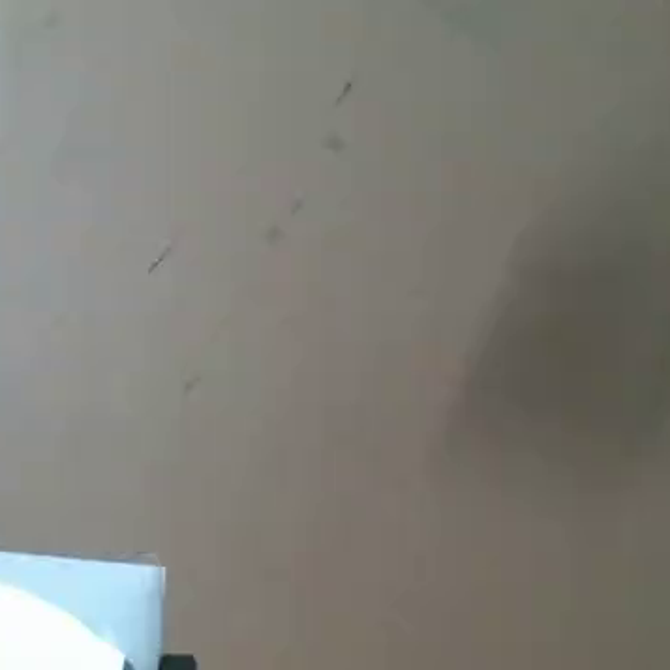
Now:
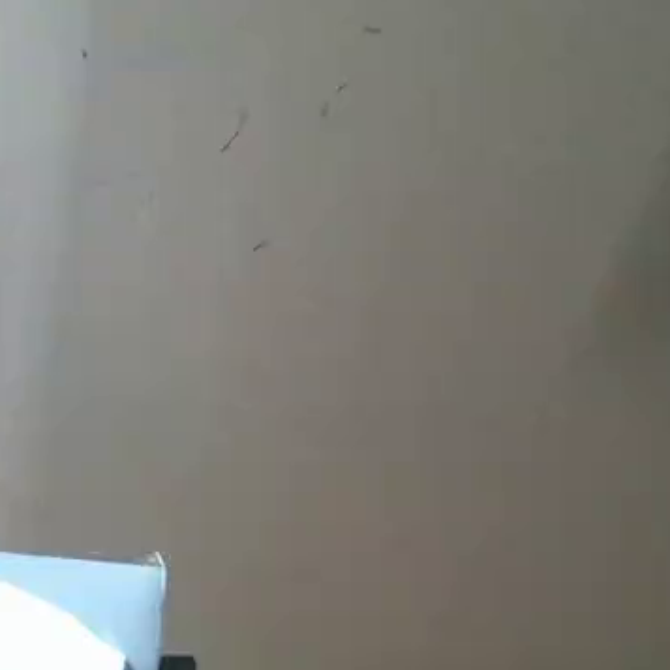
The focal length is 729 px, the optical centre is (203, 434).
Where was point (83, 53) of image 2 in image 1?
out of view
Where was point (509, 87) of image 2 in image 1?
[498, 220]
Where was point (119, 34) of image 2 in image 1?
[28, 128]
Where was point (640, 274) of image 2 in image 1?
[650, 446]
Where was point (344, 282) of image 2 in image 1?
[293, 432]
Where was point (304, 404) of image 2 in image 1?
[242, 569]
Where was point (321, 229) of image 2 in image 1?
[267, 370]
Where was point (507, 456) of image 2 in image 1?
[484, 644]
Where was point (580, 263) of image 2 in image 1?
[578, 429]
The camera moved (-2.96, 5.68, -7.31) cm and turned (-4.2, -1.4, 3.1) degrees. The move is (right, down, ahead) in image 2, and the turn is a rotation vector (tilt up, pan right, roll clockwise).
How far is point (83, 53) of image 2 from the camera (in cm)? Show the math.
Match in image 1: out of view, so can't triangulate
Depth ~ 36.7 cm
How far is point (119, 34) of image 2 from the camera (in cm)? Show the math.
Match in image 1: (28, 128)
Lens distortion: small
Corrected for the turn = (28, 128) rotated by (4.2, 1.4, -3.1) degrees = (23, 75)
Parallax in x = 23 - 119 = -96 px
Pixels from centre = 23 - 203 = -180 px
Depth = (focal length * move right - pixels from centre * move ahead) / parallax = (729 * (-2.96) - (-180) * (-7.31)) / (-96) = (-2157.84 - 1315.8) / (-96) = -3473.64 / (-96) = 36.2 cm
